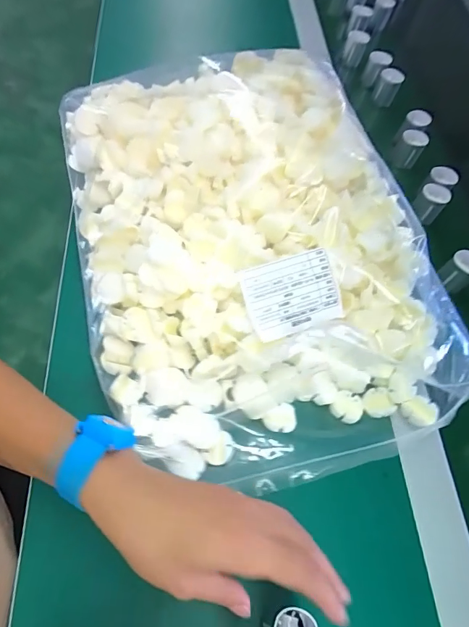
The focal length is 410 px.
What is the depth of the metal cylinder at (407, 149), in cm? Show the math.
Endpoints: (420, 130), (395, 168)
Physical span: about 5.7 cm
Apparent span = sqrt((420 - 395)^2 + (168 - 130)^2) = 45 px
Depth = focal length * physical span / apparent span = 410 * 5.7 / 45 = 51.9 cm
